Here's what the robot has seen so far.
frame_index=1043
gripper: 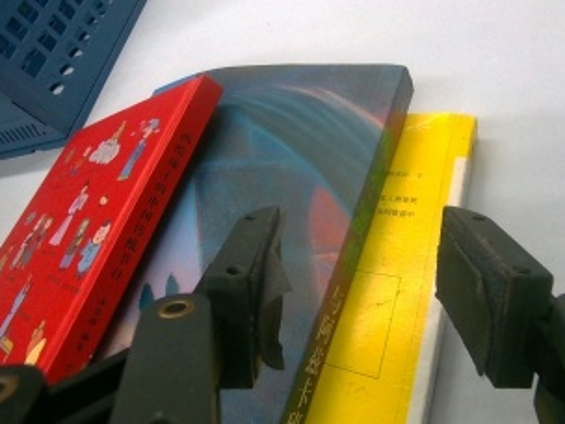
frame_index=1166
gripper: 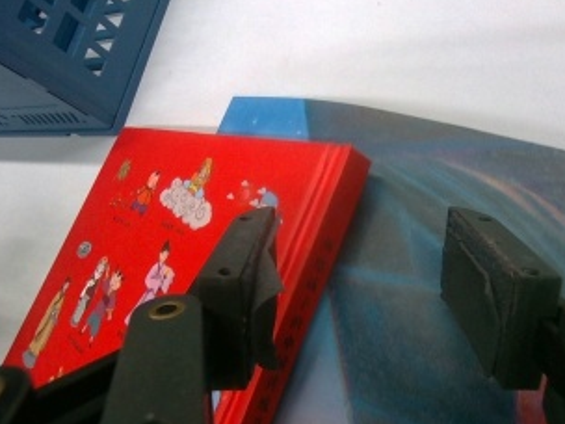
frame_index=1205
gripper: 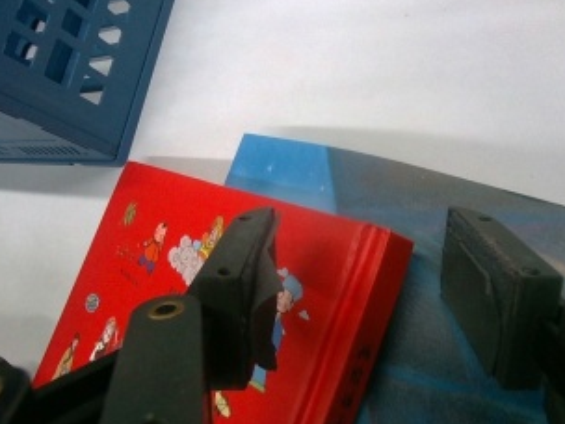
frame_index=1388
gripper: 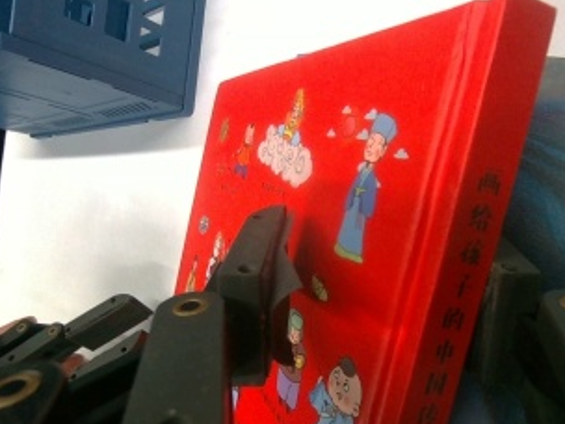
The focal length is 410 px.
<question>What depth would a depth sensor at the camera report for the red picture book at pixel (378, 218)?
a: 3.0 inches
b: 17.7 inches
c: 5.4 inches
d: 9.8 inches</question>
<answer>a</answer>
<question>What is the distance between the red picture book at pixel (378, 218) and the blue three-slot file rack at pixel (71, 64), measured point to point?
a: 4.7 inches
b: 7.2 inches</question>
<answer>b</answer>
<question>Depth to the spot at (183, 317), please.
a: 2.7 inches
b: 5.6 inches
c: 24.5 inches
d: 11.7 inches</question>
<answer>a</answer>
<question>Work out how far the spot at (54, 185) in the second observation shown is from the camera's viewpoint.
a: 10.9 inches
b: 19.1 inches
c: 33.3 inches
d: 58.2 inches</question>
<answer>a</answer>
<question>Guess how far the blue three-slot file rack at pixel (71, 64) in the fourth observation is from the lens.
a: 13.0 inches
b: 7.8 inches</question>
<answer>b</answer>
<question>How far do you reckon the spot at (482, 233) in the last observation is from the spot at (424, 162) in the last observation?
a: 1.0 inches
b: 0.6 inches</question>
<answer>b</answer>
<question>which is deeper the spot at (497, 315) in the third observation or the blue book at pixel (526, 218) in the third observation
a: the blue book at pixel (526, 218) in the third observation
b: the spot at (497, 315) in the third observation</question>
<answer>a</answer>
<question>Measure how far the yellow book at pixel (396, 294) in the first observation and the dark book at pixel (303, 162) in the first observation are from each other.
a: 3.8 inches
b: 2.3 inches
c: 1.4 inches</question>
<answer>b</answer>
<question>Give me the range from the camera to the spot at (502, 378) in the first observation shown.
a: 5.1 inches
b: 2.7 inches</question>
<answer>b</answer>
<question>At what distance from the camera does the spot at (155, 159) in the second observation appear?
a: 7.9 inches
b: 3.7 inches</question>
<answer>a</answer>
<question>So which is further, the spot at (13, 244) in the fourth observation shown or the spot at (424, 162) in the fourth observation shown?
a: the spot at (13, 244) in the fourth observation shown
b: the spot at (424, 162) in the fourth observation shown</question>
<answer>a</answer>
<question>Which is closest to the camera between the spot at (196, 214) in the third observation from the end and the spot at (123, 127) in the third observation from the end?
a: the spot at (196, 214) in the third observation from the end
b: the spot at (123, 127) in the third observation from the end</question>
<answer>a</answer>
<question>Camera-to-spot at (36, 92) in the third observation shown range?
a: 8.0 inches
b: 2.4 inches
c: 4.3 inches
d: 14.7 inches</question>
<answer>a</answer>
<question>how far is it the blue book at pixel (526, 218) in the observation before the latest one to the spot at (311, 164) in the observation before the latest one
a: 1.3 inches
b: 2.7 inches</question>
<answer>b</answer>
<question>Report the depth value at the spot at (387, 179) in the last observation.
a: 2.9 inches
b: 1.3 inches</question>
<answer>a</answer>
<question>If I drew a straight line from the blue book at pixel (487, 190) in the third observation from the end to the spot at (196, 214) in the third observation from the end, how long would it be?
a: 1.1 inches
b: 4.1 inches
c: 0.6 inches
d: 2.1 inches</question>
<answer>b</answer>
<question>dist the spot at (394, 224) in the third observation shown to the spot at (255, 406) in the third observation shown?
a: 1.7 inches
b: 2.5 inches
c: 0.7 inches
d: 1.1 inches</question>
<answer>b</answer>
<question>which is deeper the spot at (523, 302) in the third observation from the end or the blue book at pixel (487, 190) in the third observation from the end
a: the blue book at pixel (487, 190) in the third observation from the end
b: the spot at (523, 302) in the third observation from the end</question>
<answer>a</answer>
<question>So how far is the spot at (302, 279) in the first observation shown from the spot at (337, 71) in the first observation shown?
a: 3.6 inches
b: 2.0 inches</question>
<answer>a</answer>
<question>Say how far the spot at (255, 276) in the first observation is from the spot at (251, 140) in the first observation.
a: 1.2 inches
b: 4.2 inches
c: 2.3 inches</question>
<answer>b</answer>
